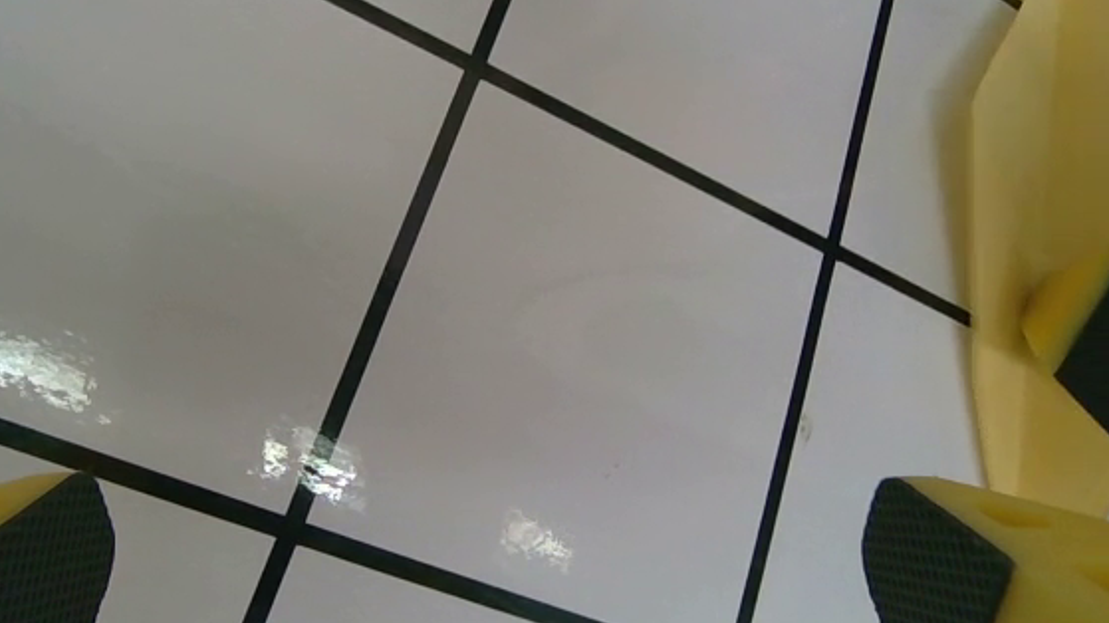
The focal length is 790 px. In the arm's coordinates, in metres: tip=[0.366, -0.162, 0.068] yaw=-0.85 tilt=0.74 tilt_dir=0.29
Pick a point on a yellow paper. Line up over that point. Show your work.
Yellow paper: pixel (1042, 131)
Going straight down, the gripper lands at: (372, 464)
Error right in the picture ≈ 0.192 m
Error up in the picture ≈ 0.085 m
Picture right, in the arm's axes = (cos(yaw), sin(yaw)) = (cos(-0.85), sin(-0.85)) = (0.660, -0.751)
Picture up, in the arm's axes = (-sin(yaw), cos(yaw)) = (0.751, 0.660)
Move = error right × picture right + error up × picture up = 0.192 × (0.660, -0.751) + 0.085 × (0.751, 0.660) = (0.191, -0.088) m
Target = tip + move = (0.366, -0.162) + (0.191, -0.088) = (0.557, -0.250) m
Length of the move = √(0.191² + (-0.088)²) = 0.210 m
Lined up already (within 0.02 m)? 0.210 ≥ 0.02, so no
